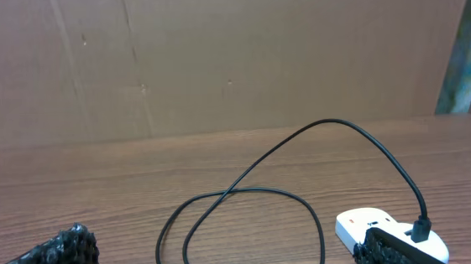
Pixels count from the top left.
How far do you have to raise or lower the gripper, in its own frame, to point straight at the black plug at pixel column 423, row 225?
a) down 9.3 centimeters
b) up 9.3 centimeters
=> a
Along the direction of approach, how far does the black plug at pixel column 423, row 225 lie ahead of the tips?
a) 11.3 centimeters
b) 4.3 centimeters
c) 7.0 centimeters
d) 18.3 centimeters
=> a
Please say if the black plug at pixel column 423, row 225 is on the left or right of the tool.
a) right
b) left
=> a
